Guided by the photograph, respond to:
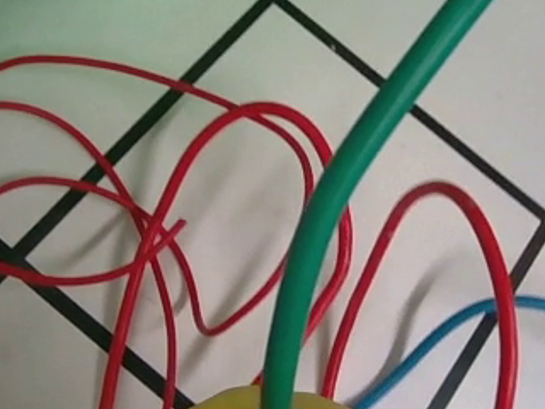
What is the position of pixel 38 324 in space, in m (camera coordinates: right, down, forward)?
(-0.052, 0.027, 0.150)

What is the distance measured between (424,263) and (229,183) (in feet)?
0.180

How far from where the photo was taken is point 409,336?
170 mm

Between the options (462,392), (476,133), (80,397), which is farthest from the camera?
(476,133)

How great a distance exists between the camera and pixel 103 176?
16.3 centimetres

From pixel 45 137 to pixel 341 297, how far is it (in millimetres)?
83

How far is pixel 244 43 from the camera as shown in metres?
0.182

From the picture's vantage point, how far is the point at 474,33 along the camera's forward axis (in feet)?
0.658

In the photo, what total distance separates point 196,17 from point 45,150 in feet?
0.178

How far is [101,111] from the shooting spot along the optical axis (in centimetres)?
16.7

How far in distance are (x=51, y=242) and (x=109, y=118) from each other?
1.34 inches

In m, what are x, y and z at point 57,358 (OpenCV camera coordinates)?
(-0.048, 0.034, 0.149)

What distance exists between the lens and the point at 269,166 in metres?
0.174

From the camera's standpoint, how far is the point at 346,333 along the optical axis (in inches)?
6.46

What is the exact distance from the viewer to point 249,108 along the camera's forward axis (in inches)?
6.59

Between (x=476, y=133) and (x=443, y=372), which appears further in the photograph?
(x=476, y=133)

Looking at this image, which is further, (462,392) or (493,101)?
(493,101)

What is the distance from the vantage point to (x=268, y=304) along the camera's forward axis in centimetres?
16.3

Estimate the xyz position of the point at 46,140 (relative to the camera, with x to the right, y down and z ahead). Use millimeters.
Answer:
(-55, -16, 162)

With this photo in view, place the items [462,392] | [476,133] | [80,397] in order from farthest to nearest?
[476,133], [462,392], [80,397]

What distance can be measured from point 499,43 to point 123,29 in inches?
4.36

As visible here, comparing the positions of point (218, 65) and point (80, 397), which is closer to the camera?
point (80, 397)

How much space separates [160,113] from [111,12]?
3.1cm
